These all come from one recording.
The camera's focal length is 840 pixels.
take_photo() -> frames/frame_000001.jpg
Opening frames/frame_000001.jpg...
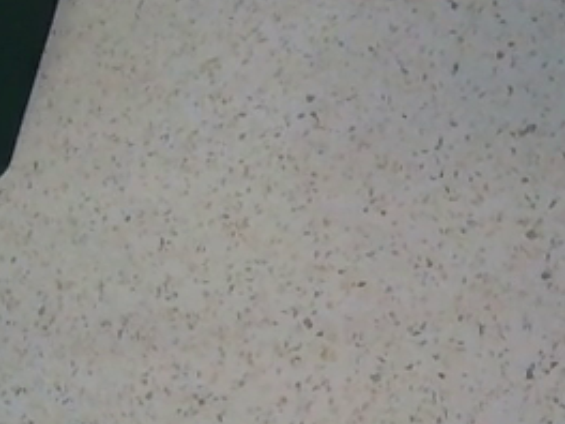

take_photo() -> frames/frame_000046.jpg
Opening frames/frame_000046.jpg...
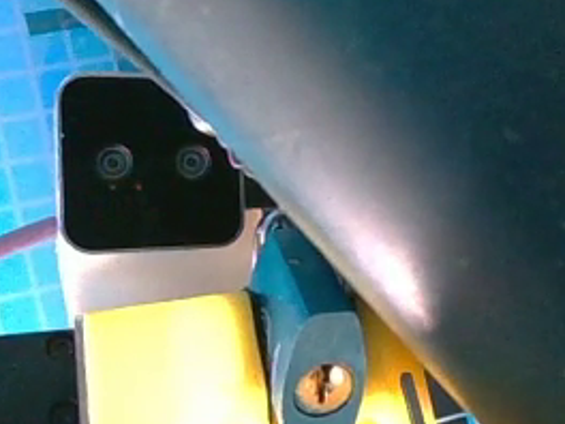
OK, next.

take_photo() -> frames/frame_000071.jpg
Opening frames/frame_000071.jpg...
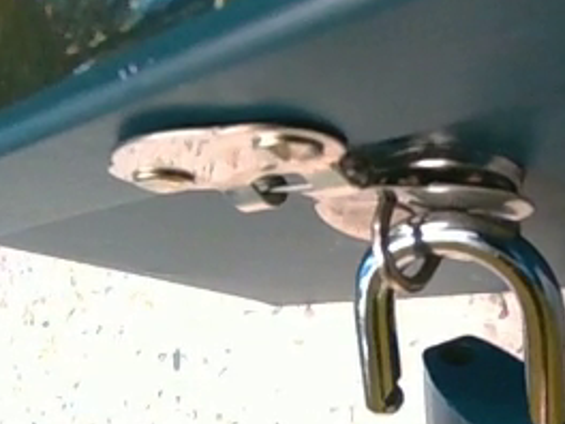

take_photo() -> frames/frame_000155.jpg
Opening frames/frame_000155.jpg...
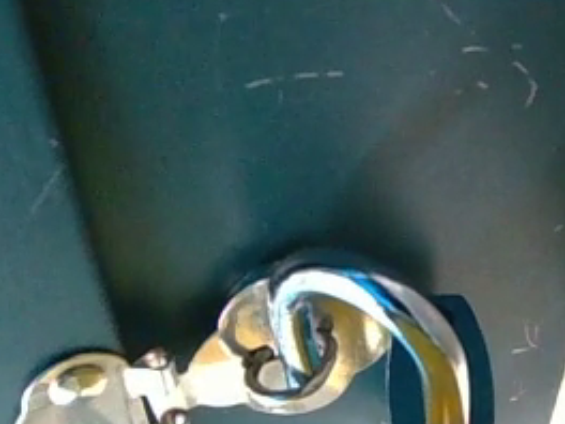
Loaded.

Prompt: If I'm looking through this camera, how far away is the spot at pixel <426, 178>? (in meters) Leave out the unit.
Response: 0.088

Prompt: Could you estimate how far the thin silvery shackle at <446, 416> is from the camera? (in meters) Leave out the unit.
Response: 0.084

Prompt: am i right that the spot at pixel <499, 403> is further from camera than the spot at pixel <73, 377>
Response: yes

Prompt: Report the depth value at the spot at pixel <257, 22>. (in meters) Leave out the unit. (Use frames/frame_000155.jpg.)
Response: 0.072

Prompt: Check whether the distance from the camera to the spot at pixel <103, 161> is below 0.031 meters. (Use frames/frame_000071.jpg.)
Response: no

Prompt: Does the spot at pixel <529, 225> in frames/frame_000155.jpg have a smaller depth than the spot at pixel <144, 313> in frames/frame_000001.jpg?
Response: yes

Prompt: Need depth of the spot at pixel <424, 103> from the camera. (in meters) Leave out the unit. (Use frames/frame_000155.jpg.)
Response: 0.081

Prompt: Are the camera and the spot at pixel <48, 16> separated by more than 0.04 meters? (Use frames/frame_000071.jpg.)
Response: yes

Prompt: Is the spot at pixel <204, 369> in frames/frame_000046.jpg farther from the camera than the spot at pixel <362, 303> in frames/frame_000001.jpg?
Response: no

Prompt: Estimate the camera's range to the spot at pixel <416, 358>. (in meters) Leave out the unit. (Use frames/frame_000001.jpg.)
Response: 0.321

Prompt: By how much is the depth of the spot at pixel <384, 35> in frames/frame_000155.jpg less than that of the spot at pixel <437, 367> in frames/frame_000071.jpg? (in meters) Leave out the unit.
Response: 0.021

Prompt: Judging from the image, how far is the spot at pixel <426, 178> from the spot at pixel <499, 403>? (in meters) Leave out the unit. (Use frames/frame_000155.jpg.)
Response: 0.050

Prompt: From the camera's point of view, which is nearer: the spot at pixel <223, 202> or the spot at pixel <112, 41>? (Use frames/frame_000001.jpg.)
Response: spot at pixel <223, 202>

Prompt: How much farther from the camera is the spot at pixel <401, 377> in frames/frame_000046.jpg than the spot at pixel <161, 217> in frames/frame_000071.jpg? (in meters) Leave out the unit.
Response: 0.033

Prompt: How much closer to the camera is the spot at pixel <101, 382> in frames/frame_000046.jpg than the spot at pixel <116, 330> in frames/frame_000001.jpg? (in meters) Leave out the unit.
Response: 0.277

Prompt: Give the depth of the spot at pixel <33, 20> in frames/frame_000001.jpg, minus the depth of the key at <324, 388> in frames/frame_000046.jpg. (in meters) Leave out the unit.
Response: 0.385

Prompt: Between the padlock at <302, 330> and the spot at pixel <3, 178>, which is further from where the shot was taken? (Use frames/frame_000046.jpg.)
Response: spot at pixel <3, 178>

